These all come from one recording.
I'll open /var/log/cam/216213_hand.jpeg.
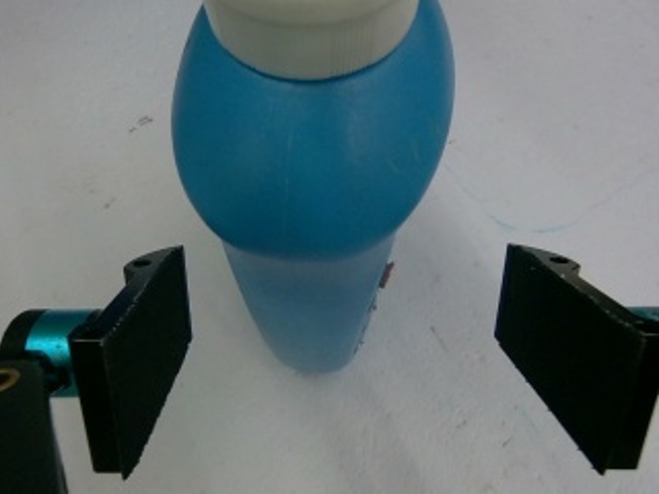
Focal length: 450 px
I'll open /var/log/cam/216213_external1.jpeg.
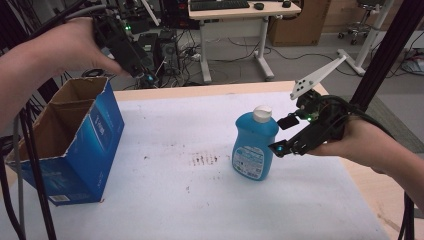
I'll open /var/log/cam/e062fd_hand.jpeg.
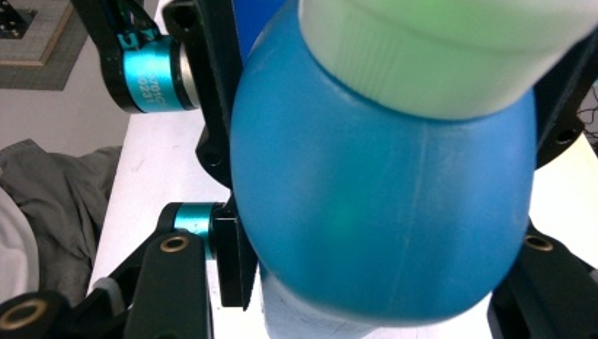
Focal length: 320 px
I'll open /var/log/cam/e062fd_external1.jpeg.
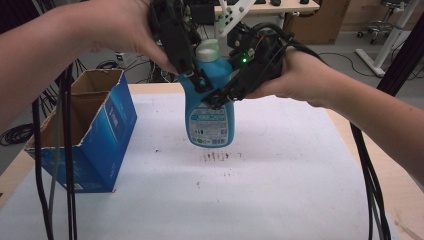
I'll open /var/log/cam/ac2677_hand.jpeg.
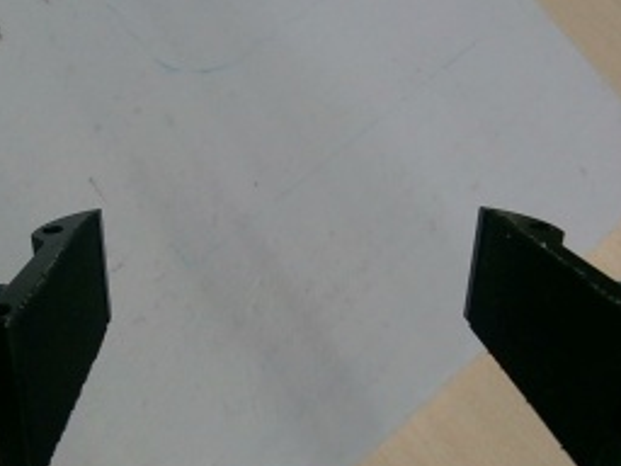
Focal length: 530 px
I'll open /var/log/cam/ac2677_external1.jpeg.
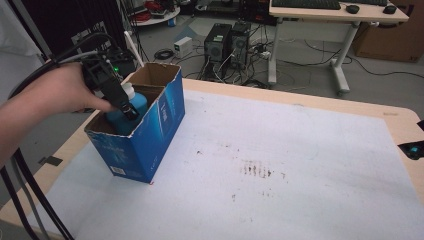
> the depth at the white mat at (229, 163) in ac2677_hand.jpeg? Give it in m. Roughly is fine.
0.26 metres
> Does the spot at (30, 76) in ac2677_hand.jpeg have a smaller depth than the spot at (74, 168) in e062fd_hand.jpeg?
Yes
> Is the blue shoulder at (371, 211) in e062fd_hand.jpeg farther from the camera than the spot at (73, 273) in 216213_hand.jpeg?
No
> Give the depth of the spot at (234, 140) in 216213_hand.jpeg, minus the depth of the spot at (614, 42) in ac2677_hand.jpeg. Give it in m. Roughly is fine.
-0.28 metres
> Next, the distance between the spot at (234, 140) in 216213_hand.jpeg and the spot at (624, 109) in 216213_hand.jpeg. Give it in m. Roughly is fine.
0.29 metres
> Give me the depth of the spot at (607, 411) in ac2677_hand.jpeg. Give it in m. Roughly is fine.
0.08 metres
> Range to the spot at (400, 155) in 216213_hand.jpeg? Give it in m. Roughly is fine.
0.07 metres
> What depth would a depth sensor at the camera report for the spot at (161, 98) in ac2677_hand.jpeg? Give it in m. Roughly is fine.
0.26 metres
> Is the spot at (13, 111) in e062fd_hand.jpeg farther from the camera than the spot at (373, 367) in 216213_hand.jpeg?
Yes
